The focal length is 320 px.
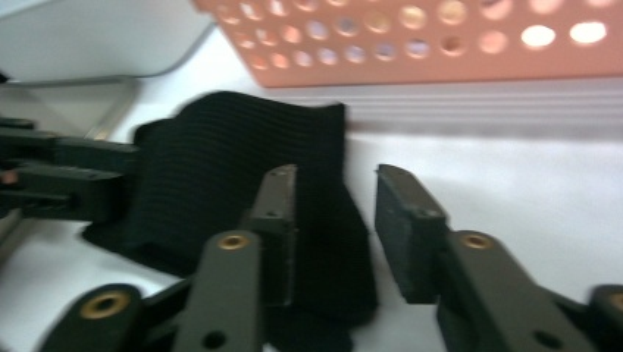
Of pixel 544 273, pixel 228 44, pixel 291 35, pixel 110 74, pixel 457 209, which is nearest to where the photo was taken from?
pixel 544 273

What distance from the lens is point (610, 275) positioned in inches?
3.58

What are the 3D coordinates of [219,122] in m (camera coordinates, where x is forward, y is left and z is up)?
(0.127, 0.036, 0.021)

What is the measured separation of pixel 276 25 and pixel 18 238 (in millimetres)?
215

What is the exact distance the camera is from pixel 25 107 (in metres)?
0.343

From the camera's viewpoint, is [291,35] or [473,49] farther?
[291,35]

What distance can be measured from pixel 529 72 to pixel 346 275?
11.6cm

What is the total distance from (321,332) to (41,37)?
1.116 feet

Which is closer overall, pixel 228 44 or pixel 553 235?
pixel 553 235

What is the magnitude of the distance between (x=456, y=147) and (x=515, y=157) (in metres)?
0.021

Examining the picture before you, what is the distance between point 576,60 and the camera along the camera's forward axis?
0.123 m

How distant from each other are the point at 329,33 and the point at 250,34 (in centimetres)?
4.5

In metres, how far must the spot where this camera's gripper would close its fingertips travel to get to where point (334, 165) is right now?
0.013

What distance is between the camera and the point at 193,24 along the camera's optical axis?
27.1 cm

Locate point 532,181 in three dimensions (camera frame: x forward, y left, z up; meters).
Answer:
(0.114, -0.080, -0.002)

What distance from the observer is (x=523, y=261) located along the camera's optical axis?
0.330 ft

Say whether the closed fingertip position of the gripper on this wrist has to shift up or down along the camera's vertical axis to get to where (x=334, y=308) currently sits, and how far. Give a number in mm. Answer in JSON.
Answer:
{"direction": "down", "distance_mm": 31}

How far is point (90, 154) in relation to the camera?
0.545ft

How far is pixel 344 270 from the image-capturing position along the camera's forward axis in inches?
3.75

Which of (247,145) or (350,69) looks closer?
(247,145)

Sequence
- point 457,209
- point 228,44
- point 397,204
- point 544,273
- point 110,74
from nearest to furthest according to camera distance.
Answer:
point 397,204
point 544,273
point 457,209
point 228,44
point 110,74

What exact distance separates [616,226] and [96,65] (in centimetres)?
36.3

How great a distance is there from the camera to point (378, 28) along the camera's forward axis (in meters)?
0.140

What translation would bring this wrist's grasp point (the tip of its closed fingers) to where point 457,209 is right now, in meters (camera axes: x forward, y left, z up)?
(0.006, -0.046, -0.006)

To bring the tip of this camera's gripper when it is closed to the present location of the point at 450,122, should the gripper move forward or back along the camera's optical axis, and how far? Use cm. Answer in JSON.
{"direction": "forward", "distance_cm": 2.8}

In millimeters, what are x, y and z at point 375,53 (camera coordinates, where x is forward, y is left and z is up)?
(152, -31, 58)

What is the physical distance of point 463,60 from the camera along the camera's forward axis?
0.457 ft
